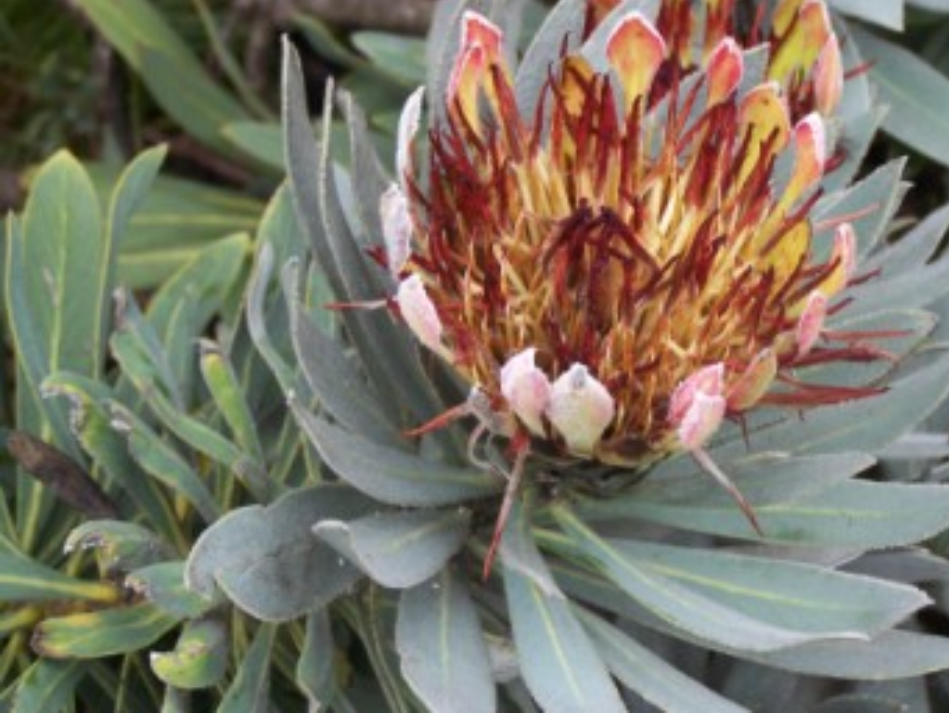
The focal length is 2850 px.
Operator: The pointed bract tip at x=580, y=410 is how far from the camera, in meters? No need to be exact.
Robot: Close to 0.64 meters.
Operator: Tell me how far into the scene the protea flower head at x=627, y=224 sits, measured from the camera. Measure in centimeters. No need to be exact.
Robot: Roughly 66 centimeters from the viewpoint.
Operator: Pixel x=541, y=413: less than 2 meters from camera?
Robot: yes
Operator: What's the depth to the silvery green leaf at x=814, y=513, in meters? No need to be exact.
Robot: 0.69 meters, roughly.
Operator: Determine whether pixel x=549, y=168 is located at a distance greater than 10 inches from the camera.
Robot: yes
